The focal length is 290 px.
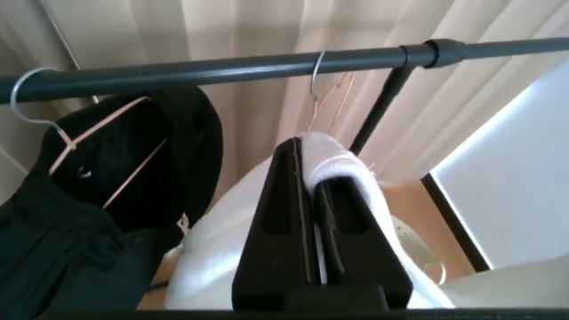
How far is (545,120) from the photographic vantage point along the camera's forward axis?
112.1 cm

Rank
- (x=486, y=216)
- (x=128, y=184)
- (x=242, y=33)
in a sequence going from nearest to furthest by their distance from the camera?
(x=128, y=184) → (x=242, y=33) → (x=486, y=216)

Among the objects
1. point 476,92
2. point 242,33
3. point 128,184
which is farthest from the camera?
point 476,92

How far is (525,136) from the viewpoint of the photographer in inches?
47.15

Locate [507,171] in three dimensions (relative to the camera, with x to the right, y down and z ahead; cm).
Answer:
(102.1, 4.8, 130.0)

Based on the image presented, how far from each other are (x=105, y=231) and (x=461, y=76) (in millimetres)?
1077

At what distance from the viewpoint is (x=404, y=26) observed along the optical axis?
0.71 metres

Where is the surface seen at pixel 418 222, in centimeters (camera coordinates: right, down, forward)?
(78.2, 35.4, 165.0)

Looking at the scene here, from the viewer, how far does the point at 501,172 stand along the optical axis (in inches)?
52.09

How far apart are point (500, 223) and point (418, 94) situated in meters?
0.89

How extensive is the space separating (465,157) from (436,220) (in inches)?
16.27

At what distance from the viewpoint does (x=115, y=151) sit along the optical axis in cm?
42.4

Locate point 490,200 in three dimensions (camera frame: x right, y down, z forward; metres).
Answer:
(1.019, 0.195, 1.404)

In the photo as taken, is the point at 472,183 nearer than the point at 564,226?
No

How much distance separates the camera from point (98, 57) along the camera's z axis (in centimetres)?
55.9

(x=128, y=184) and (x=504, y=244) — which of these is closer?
(x=128, y=184)

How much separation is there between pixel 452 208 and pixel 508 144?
1.619ft

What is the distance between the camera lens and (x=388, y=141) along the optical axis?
1212 millimetres

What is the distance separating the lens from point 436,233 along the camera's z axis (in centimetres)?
162.8

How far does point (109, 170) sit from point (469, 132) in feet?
4.92

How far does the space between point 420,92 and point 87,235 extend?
989 mm

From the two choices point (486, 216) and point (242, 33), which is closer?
point (242, 33)

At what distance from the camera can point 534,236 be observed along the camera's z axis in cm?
124.6
